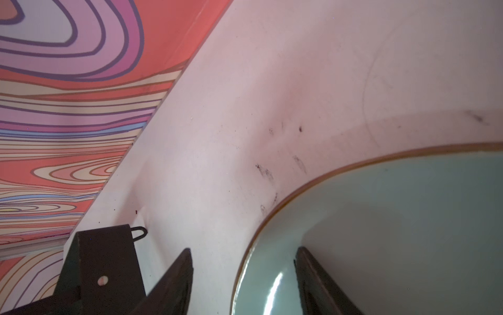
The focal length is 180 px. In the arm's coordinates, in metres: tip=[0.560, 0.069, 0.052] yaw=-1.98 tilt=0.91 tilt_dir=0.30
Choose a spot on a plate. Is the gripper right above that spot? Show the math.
Plate: at (397, 221)
Spot straight below the gripper: (271, 243)
Error right in the image ≈ 0.067 m
Error up in the image ≈ 0.021 m
Image right, in the arm's axes = (cos(yaw), sin(yaw)) = (cos(-1.98), sin(-1.98)) = (-0.398, -0.917)
Image up, in the arm's axes = (-sin(yaw), cos(yaw)) = (0.917, -0.398)
Move = error right × image right + error up × image up = 0.067 × (-0.398, -0.917) + 0.021 × (0.917, -0.398) = (-0.007, -0.070) m
Target = tip + move = (0.560, 0.069) + (-0.007, -0.070) = (0.553, -0.001) m
Length of the move = √((-0.007)² + (-0.070)²) = 0.070 m
Lined up (within 0.02 m)? 0.070 ≥ 0.02, so no
